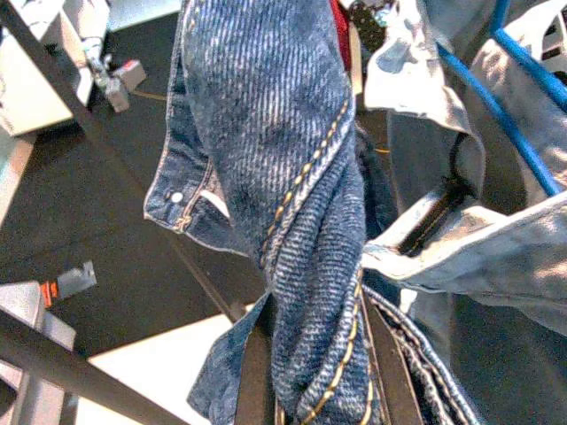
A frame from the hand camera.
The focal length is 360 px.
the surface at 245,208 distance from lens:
8.1 centimeters.
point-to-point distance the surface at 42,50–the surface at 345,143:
38.6 centimeters.
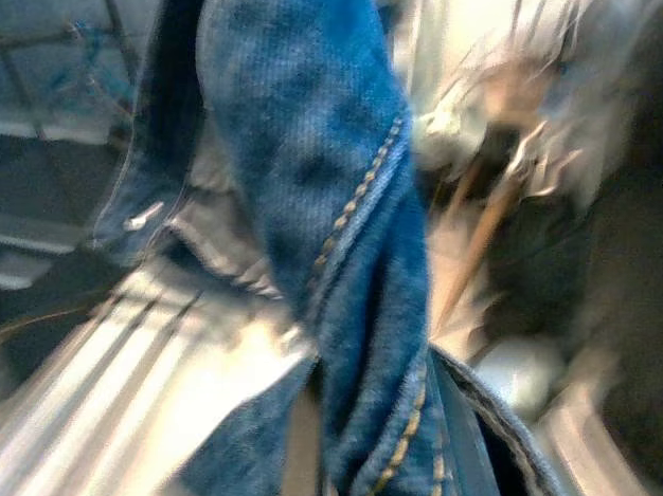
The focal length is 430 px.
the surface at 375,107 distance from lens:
7.1 centimeters.
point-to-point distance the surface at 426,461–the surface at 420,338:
2.0 centimeters.
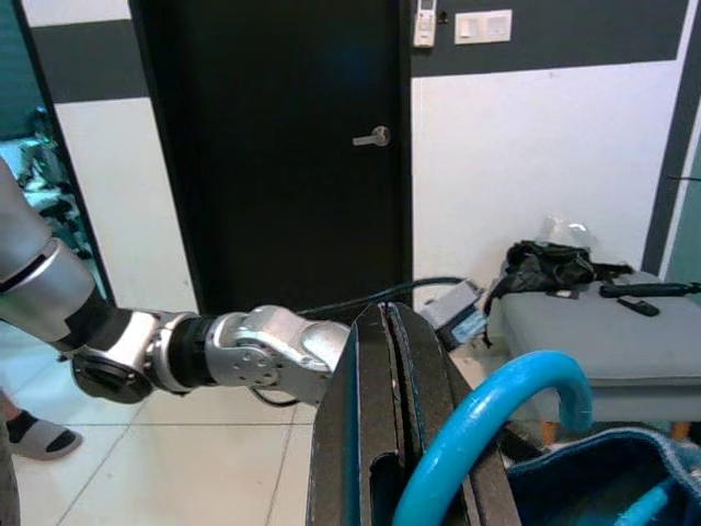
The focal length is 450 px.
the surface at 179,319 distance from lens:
37.9 centimeters.
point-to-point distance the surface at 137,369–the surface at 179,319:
5.0 centimeters.
